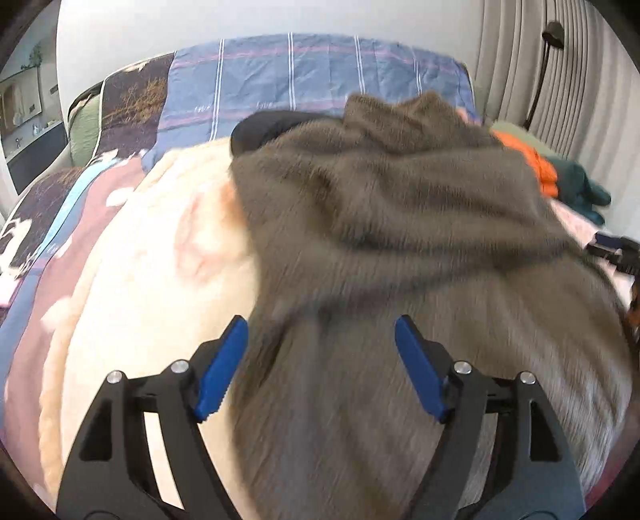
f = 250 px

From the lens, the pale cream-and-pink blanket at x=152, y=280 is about 0.22 m away.
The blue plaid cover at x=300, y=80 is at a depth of 0.85 m.
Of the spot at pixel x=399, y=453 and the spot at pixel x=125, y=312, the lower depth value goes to the spot at pixel x=399, y=453.
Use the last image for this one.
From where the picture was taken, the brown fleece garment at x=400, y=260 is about 0.19 m away.
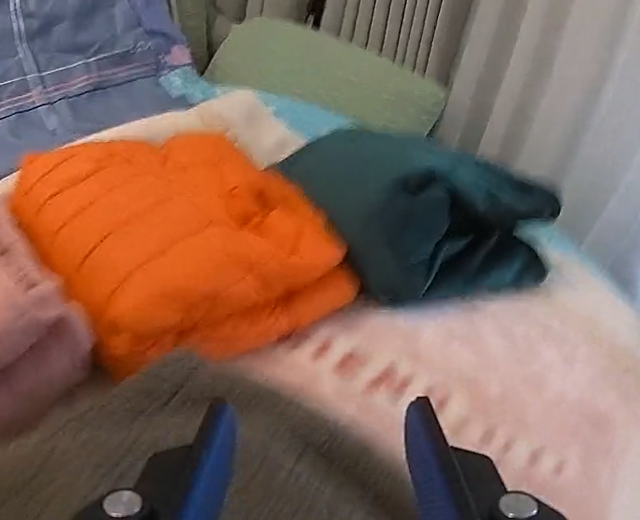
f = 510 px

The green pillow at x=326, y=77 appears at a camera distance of 1.00 m.
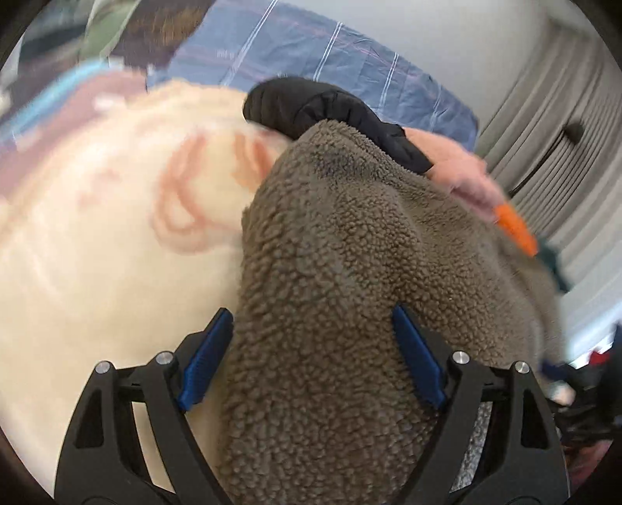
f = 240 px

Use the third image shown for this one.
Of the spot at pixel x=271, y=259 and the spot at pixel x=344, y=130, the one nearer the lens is the spot at pixel x=271, y=259.
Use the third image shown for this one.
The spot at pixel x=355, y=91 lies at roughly 0.84 m from the camera.
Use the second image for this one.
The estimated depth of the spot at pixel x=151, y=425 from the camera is 0.24 m.
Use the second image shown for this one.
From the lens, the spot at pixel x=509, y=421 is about 0.36 m away.
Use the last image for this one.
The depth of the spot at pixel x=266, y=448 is 0.05 m.
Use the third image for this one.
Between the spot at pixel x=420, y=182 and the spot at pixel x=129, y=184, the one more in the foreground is the spot at pixel x=129, y=184.
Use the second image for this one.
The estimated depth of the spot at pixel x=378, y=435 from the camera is 0.35 m.
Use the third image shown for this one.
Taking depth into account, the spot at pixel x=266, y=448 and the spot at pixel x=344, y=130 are 0.23 m apart.
